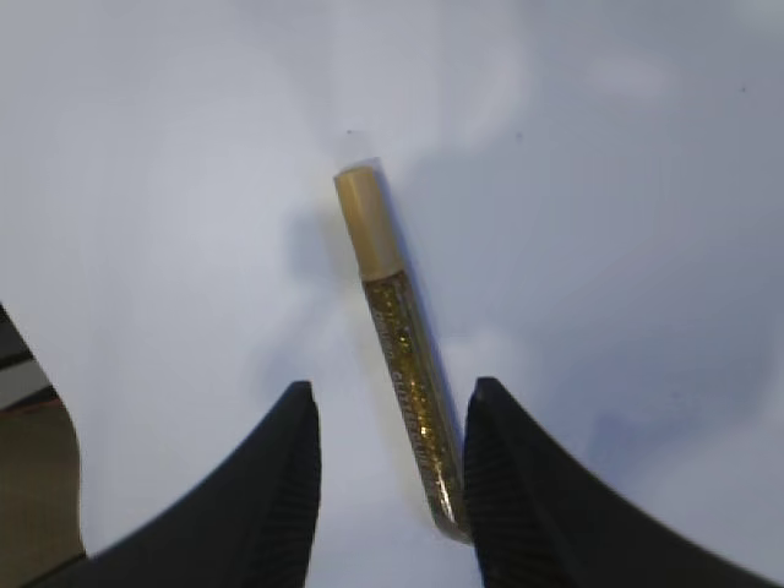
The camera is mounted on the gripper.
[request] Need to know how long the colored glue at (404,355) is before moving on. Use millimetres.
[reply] Somewhere around 127 mm.
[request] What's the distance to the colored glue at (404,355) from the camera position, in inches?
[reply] 7.1 in from the camera.
